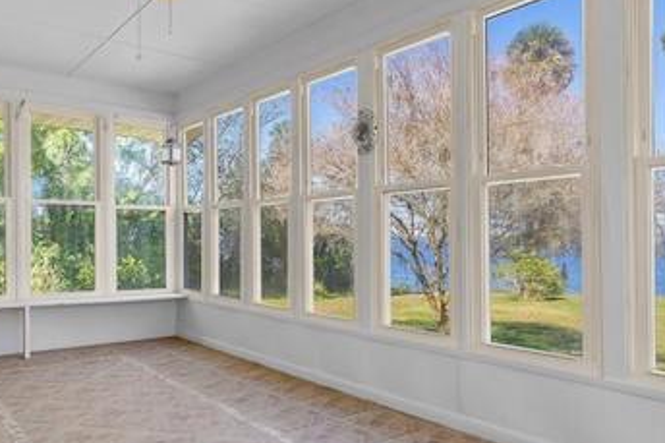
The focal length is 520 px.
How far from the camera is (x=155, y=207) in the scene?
6.37 meters

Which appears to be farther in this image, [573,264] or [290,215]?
[290,215]

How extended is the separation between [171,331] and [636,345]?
17.2ft

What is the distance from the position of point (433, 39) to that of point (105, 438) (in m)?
3.48

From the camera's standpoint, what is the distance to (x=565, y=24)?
10.6 feet

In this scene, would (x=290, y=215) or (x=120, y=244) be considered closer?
(x=290, y=215)

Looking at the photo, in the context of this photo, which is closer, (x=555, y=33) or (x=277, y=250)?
(x=555, y=33)

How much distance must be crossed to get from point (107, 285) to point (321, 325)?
2908 mm

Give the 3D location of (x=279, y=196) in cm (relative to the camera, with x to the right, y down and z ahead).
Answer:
(-54, -24, 511)

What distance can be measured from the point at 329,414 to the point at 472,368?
1054 millimetres

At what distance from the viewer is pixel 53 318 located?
18.4 feet

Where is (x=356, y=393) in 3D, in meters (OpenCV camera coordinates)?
(0.17, 1.37, 4.17)

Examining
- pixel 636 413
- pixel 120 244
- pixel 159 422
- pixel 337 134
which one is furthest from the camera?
pixel 120 244

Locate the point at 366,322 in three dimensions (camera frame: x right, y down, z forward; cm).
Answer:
(25, 80, 417)

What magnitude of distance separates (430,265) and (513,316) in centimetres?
69

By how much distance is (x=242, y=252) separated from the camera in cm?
548

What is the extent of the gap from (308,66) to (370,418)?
297 centimetres

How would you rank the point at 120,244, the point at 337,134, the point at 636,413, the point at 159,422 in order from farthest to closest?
the point at 120,244 → the point at 337,134 → the point at 159,422 → the point at 636,413

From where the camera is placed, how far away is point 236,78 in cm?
552

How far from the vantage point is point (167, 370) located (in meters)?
4.82

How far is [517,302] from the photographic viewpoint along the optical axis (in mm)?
3367

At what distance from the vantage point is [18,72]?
17.5 ft

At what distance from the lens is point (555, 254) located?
3219mm
